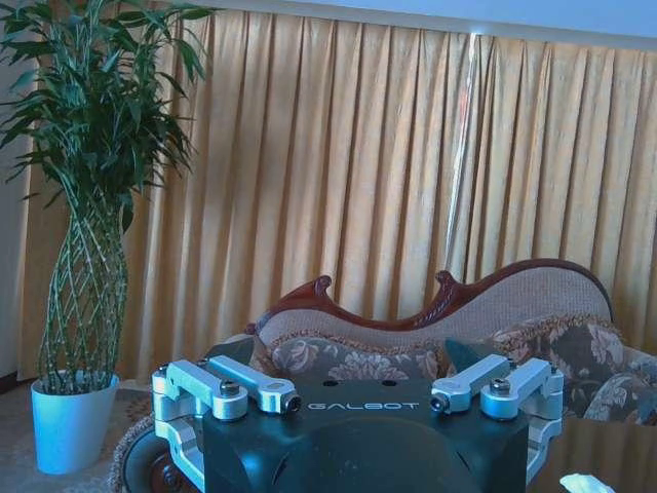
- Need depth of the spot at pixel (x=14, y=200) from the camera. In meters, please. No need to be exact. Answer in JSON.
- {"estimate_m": 2.31}
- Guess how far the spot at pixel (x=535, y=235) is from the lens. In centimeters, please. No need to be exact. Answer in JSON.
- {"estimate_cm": 246}
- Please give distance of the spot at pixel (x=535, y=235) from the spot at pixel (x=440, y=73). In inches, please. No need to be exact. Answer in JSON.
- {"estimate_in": 45}
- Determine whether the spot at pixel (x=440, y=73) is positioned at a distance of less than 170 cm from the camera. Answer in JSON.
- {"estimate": false}
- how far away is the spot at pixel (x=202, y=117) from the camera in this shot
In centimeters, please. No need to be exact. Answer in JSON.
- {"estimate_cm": 241}
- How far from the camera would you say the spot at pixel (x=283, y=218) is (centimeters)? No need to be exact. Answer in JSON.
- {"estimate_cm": 245}
